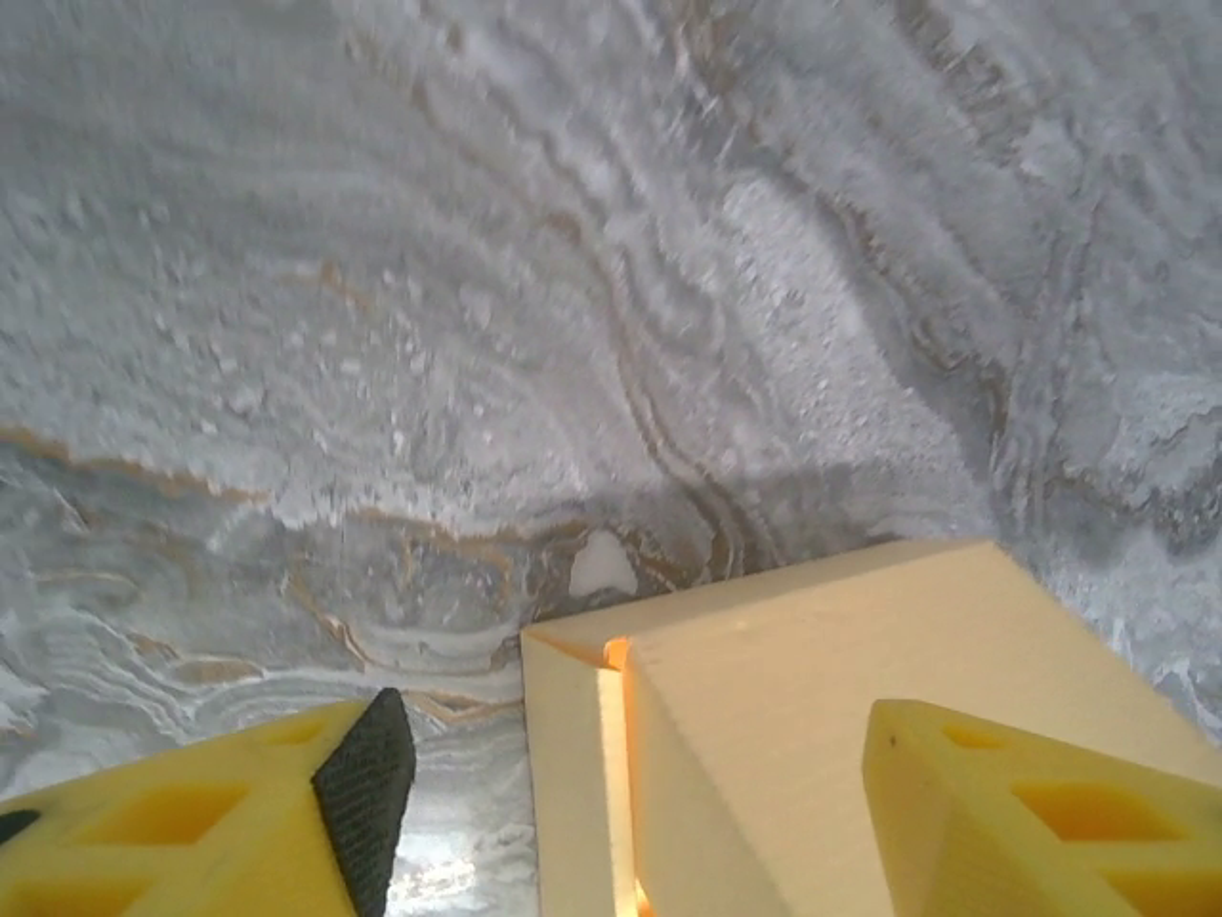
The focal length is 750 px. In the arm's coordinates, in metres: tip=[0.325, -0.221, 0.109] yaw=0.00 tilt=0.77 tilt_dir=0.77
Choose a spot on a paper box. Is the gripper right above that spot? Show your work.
Paper box: pixel (697, 717)
Going straight down, the gripper lands at: (396, 633)
Offset right in the picture ≈ 0.041 m
Offset up in the picture ≈ -0.012 m
Picture right, in the arm's axes = (cos(yaw), sin(yaw)) = (cos(0.00), sin(0.00)) = (1.000, 0.000)
Picture up, in the arm's axes = (-sin(yaw), cos(yaw)) = (0.000, 1.000)
Move = offset right · picture right + offset up · picture up = 0.041 · (1.000, 0.000) + (-0.012) · (0.000, 1.000) = (0.041, -0.012) m
New position = tip + move = (0.325, -0.221) + (0.041, -0.012) = (0.366, -0.233) m
Distance to move = √(0.041² + (-0.012)²) = 0.043 m
Lined up (within 0.02 m)? 0.043 ≥ 0.02, so no
